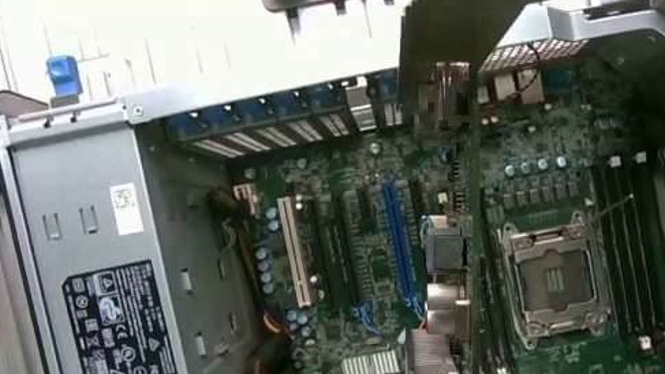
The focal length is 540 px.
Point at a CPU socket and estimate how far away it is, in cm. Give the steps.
Position in the image: (556, 283)
Opposite edges: (546, 229), (564, 331)
Span in pixels = √((564 − 546)² + (331 − 229)²) = 104 px
Actual span ≈ 8.3 cm
Distance = focal length × actual span ÷ span in pixels = 540 × 8.3 ÷ 104 = 43.1 cm
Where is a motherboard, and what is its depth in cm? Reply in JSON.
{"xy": [576, 309], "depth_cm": 42.7}
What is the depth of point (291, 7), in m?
0.438
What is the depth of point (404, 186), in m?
0.424
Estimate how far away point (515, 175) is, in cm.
42.5
